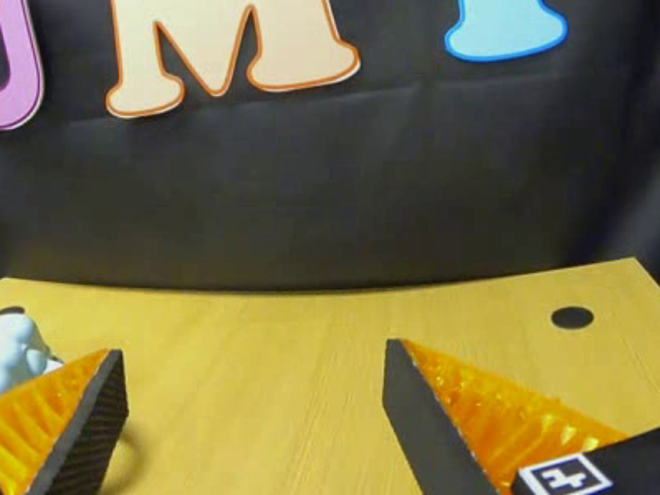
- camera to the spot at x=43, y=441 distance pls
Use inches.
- About 3.9 inches from the camera.
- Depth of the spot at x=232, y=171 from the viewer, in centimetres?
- 76.3 centimetres from the camera.
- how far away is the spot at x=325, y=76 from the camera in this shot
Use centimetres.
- The depth is 69.5 centimetres.
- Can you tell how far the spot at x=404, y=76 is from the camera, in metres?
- Close to 0.686 metres.
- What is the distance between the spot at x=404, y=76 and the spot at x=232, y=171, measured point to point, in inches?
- Somewhere around 11.5 inches.
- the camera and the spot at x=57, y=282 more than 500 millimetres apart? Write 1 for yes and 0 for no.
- 1
